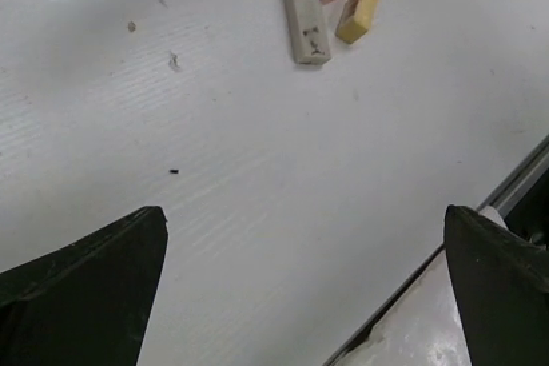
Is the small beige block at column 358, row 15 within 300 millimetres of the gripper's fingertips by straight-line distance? Yes.
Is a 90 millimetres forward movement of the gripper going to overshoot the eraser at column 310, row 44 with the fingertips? No.
